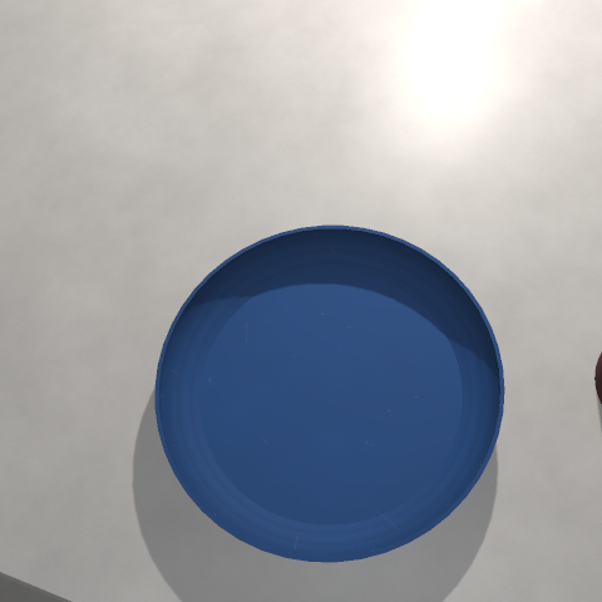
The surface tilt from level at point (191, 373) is 36°.
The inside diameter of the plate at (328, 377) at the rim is 7.6 in.
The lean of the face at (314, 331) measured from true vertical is 90°.
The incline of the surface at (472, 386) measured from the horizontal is 35°.
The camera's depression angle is 66°.
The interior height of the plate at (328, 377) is 0.9 in.
